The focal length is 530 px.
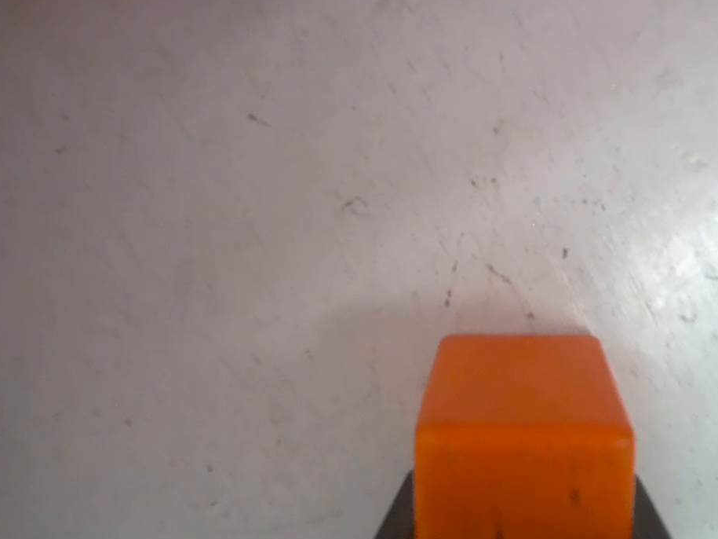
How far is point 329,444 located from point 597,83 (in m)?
0.08

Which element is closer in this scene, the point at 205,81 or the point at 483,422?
the point at 483,422

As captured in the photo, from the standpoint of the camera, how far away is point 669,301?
8.5cm

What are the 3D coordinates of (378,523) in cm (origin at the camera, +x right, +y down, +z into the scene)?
(0.5, 4.5, 11.0)

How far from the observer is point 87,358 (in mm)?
113

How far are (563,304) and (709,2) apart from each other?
0.05 metres

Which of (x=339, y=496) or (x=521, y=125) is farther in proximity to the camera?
(x=339, y=496)

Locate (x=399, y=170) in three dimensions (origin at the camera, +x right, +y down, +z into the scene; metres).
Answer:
(0.007, -0.016, 0.089)

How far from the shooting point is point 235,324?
4.11 inches

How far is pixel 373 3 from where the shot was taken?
0.08 meters

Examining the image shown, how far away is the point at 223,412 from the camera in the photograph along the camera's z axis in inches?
4.34

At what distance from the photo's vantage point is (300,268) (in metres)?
0.10

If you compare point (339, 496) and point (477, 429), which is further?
point (339, 496)

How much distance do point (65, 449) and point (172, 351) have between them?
0.03 m

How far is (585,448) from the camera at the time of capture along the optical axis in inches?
2.57

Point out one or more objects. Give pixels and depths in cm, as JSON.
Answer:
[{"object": "orange brick", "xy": [523, 458], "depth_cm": 6.8}]

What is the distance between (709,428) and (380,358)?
6.3cm

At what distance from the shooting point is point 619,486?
0.07 meters
